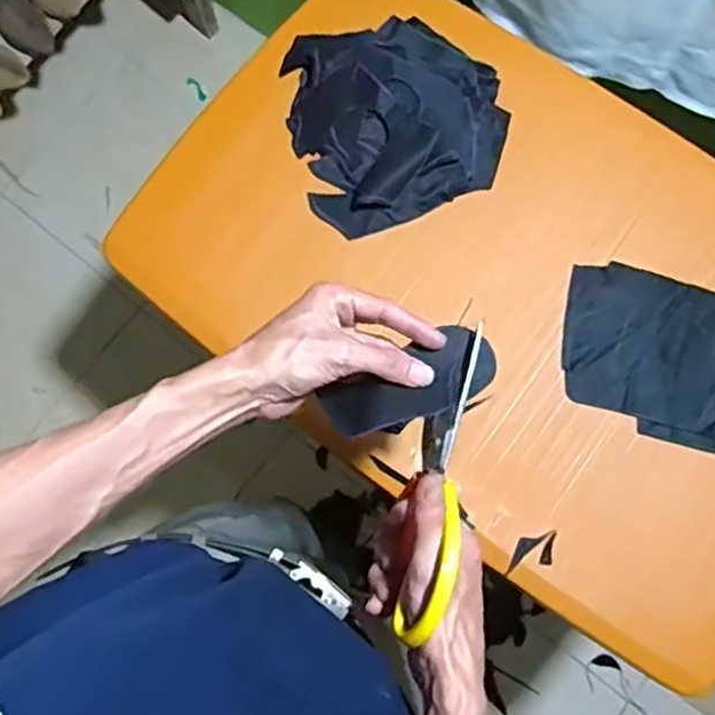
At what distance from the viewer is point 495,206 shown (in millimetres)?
767

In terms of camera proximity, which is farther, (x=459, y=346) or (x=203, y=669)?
(x=459, y=346)

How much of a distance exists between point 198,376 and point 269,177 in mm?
381

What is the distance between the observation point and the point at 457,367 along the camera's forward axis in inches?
19.92

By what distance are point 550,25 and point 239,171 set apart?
417 mm

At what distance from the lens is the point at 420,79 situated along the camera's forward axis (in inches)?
29.89

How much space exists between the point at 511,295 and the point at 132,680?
0.558 metres

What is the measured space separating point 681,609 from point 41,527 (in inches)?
22.75

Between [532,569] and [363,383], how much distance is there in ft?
0.986

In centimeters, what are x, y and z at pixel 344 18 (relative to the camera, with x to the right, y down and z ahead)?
(-1.4, -37.7, 80.4)

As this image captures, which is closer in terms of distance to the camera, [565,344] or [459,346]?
[459,346]

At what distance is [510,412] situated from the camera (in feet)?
2.376

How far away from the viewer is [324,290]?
0.499 meters

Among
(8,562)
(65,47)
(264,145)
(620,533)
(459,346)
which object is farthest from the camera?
(65,47)

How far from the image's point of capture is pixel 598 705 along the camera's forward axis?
1364 millimetres

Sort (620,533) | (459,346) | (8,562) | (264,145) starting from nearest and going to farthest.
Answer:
(8,562) < (459,346) < (620,533) < (264,145)

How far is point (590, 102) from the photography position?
79.7 centimetres

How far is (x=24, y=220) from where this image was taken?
1.506m

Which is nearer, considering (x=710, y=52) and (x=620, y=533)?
(x=620, y=533)

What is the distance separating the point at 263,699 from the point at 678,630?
0.485 meters

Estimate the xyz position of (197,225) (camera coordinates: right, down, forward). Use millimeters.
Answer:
(-172, -141, 779)

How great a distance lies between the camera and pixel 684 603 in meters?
0.693

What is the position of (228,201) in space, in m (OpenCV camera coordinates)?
(-0.140, -0.168, 0.785)
